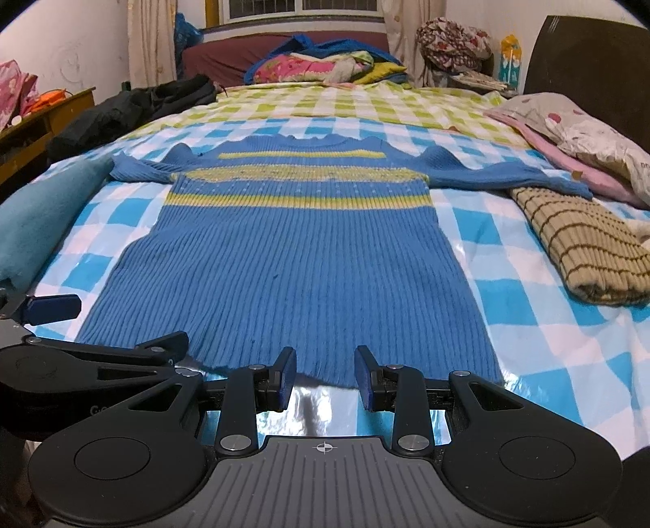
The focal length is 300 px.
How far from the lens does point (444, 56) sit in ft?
4.717

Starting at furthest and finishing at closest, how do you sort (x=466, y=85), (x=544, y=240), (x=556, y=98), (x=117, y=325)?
1. (x=466, y=85)
2. (x=556, y=98)
3. (x=544, y=240)
4. (x=117, y=325)

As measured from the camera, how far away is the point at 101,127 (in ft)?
2.201

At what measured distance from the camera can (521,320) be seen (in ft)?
0.722

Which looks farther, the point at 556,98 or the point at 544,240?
the point at 556,98

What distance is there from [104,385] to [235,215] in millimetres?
256

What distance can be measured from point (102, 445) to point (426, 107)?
3.297 ft

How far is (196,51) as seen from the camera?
170.1cm

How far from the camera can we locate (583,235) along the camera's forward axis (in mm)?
243

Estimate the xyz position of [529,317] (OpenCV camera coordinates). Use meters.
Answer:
(0.178, 0.032, 0.222)

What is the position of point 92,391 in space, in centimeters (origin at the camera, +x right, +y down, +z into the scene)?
(-7.8, 3.7, 7.5)

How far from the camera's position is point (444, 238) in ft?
0.922

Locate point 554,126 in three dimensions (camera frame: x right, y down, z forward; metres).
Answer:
(0.622, -0.423, 0.571)

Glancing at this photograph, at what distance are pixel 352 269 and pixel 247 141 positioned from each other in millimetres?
370

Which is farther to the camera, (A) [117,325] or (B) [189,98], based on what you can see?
(B) [189,98]

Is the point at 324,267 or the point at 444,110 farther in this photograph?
the point at 444,110

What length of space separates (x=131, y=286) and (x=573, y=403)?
0.390 metres

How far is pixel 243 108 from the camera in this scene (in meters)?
0.756

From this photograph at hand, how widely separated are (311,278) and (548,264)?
0.871 ft

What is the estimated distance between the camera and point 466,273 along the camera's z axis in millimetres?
264

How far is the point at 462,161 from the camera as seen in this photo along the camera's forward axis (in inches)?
18.59

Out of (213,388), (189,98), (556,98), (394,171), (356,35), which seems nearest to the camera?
(213,388)

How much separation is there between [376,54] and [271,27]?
85.8 centimetres
